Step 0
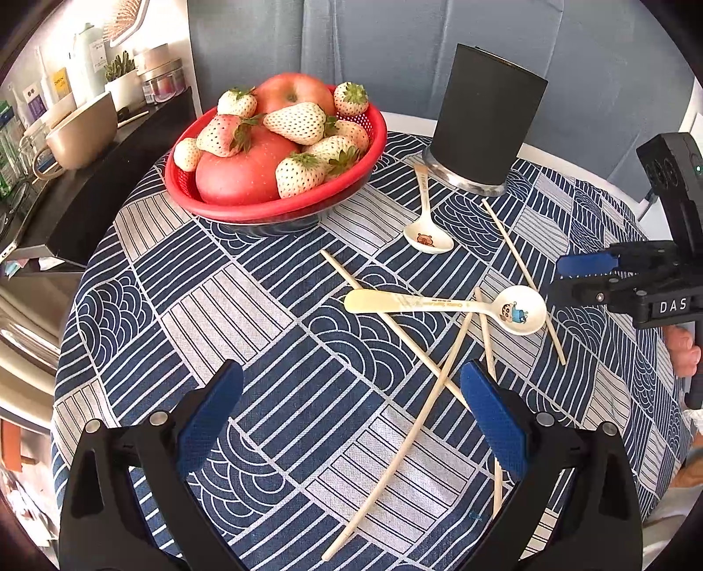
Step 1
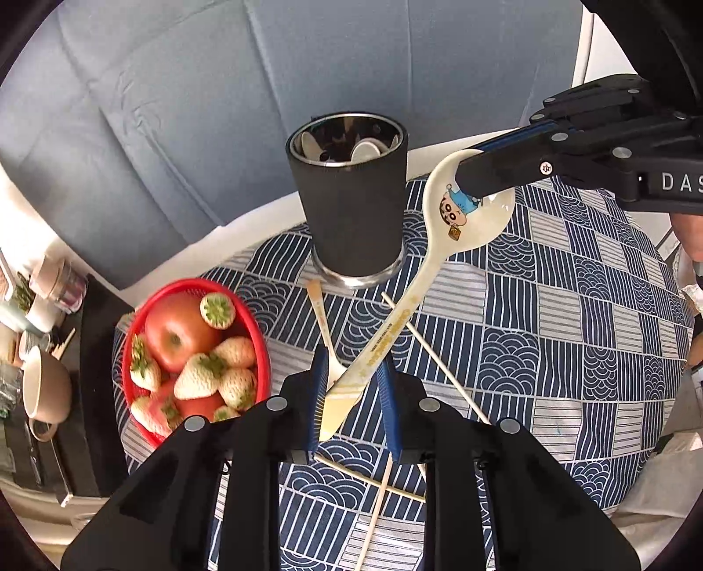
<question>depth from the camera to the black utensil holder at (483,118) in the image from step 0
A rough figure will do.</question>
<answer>Approximately 212 mm</answer>
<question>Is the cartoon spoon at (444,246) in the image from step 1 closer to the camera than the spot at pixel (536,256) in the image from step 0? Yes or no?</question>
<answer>Yes</answer>
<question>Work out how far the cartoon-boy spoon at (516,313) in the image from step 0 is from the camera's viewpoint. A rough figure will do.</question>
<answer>Approximately 188 mm</answer>
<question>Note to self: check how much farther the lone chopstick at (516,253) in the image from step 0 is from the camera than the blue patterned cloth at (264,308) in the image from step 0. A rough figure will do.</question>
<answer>Approximately 47 mm</answer>
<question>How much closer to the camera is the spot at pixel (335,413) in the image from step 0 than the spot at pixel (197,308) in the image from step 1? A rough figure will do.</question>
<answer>66 mm</answer>
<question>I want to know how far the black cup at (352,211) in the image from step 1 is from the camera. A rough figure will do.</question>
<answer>Approximately 222 mm</answer>
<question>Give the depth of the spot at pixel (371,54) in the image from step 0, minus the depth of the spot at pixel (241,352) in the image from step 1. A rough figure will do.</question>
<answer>84 mm</answer>
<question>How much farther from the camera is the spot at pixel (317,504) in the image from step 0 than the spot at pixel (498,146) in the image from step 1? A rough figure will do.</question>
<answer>27 mm</answer>
